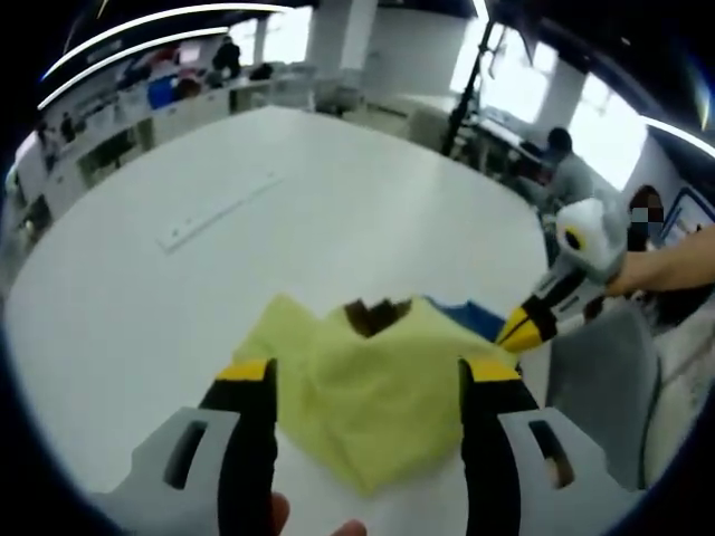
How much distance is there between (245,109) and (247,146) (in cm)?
245.7

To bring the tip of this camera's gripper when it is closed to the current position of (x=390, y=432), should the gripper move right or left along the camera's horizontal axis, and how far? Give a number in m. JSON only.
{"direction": "right", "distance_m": 0.021}

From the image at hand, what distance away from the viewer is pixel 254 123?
2.208 feet

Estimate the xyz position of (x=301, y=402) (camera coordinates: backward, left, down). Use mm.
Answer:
(-179, 58, 127)

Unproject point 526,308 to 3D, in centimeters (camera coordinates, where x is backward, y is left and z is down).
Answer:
(-21.4, -17.6, 5.3)

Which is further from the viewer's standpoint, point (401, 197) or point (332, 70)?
point (332, 70)

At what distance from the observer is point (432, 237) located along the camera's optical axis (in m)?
0.390

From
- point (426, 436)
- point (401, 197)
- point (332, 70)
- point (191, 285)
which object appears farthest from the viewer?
point (332, 70)

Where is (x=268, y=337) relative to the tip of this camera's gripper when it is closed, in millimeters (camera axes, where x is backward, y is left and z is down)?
(-95, 98, 29)

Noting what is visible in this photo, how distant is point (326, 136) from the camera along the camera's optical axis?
25.01 inches

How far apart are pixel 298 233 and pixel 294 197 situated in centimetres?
9.9

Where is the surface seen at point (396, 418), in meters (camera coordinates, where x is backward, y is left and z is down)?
(-0.150, -0.022, 0.120)

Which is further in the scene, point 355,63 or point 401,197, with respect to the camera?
point 355,63

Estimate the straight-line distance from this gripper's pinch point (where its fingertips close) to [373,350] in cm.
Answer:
4.9

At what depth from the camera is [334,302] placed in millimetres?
274

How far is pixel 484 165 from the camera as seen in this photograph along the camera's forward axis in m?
1.694

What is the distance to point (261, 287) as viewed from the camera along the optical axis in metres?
0.268

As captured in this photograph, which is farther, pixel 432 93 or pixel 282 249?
pixel 432 93

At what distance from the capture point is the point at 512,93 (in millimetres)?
2692

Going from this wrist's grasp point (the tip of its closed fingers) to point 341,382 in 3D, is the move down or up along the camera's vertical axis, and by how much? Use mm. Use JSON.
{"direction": "down", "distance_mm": 44}

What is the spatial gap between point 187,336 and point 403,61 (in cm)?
519.7

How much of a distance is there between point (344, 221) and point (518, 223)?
428 millimetres

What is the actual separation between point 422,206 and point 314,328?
32.6 centimetres

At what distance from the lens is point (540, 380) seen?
9.05 inches

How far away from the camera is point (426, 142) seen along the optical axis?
203.3 cm

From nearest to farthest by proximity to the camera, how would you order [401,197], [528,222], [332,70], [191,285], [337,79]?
[191,285], [401,197], [528,222], [337,79], [332,70]

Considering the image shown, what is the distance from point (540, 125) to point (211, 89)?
4683 mm
